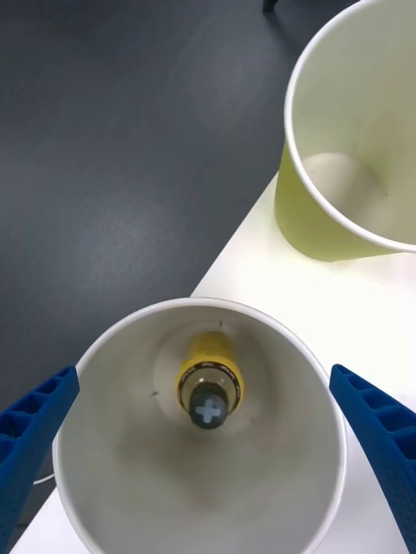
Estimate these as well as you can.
1. The point at <248, 500> is less than 20 inches from camera, true?
Yep
2. Estimate the camera's range to the point at <302, 254>. Roughly is fine. Spell it out.
Nineteen inches
3. Need depth of the point at <126, 93> from the camera. Roughly is fine. Spell it out.
Fifty-one inches
4. I want the one farther from the camera, the point at <211, 54> or the point at <357, 262>.
The point at <211, 54>
5. Which of these two is further from the camera: the point at <156, 467>, the point at <363, 267>?
The point at <363, 267>
6. Determine the distance from the point at <363, 267> to the point at <126, 93>. Roughly is fine. Spell it out.
Forty-eight inches
